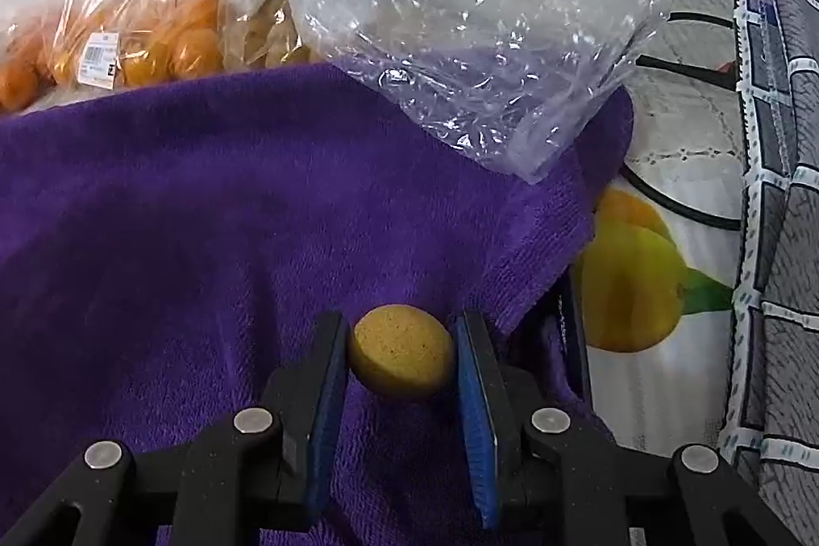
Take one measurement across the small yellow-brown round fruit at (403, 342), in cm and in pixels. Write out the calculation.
Real size ≈ 2.2 cm
Edge pixels: (396, 398), (409, 306)
Apparent size = √((409 − 396)² + (398 − 306)²) = 93 px
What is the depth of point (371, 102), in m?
0.19
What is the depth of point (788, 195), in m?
0.12
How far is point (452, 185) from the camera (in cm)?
17.2
